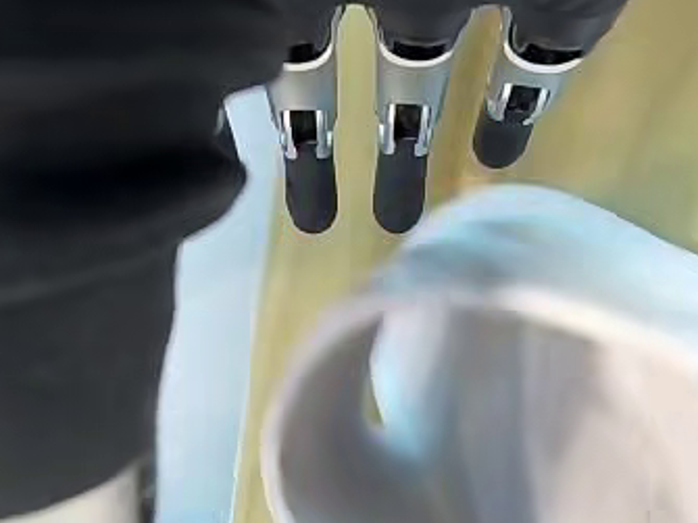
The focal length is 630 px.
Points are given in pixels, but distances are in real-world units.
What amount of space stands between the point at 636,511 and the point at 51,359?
0.429 ft

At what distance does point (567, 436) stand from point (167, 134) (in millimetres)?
131

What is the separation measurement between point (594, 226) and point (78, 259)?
0.125 metres

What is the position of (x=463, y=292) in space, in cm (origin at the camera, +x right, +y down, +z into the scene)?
(2.6, 0.7, 14.2)

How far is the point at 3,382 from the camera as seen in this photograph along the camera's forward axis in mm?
51

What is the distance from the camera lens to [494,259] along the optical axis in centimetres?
14.6

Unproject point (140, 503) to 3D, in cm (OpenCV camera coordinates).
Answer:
(-2.2, 2.5, 6.7)

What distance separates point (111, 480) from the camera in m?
0.062

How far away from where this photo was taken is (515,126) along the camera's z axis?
0.493ft

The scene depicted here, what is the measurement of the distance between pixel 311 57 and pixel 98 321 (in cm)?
8.0

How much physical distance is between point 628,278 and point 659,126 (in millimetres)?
48

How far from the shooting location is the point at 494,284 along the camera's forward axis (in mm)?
138

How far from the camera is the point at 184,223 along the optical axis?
5.6cm

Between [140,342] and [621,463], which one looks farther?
[621,463]

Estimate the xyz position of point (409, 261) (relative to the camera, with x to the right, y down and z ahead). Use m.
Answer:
(0.015, 0.000, 0.156)

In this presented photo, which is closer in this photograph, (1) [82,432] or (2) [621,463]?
(1) [82,432]

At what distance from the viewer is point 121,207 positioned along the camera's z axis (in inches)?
1.99

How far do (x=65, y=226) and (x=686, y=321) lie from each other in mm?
103

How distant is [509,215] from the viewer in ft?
0.526

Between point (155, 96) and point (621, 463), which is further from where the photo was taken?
point (621, 463)

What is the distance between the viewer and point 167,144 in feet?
0.176
